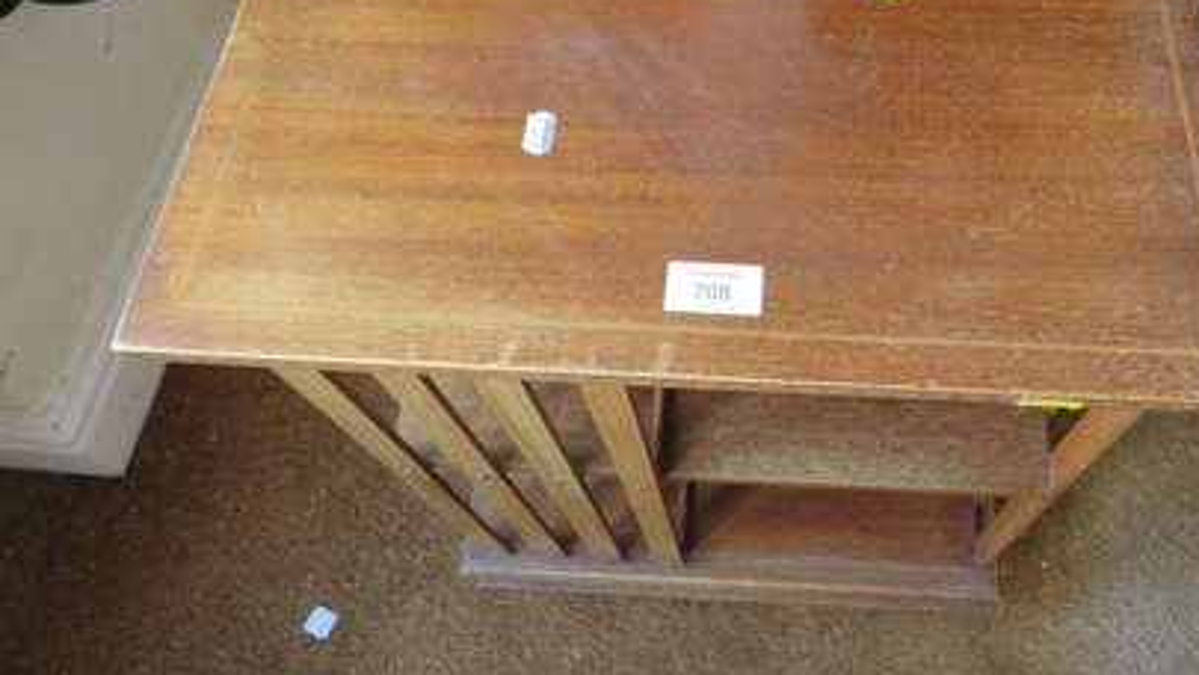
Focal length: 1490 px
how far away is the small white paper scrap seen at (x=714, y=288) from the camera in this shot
707 mm
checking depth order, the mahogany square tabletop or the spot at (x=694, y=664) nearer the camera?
The mahogany square tabletop
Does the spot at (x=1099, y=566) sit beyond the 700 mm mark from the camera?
Yes
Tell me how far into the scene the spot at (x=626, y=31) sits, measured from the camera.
780 mm
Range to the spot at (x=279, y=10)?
784 mm
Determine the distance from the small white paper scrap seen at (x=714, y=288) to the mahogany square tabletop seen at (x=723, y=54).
131 mm
